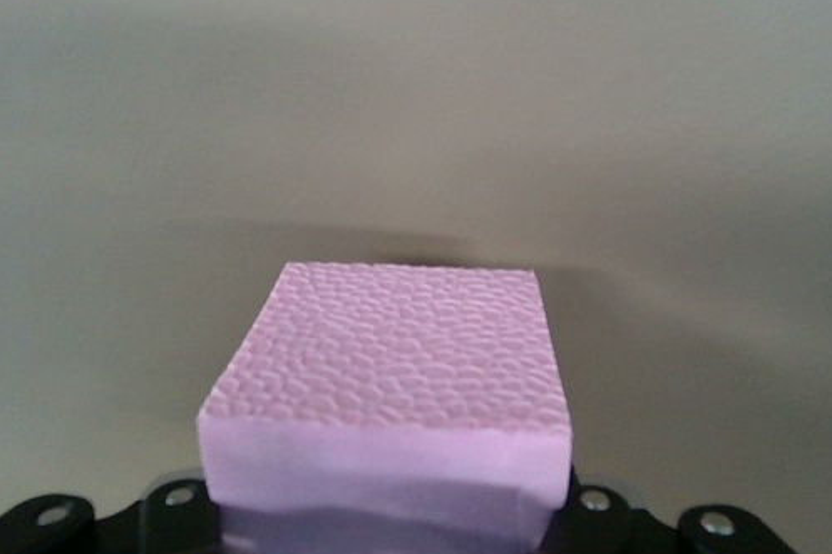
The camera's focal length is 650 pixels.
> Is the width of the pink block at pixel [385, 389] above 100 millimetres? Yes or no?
no
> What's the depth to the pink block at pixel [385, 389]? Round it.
11 centimetres
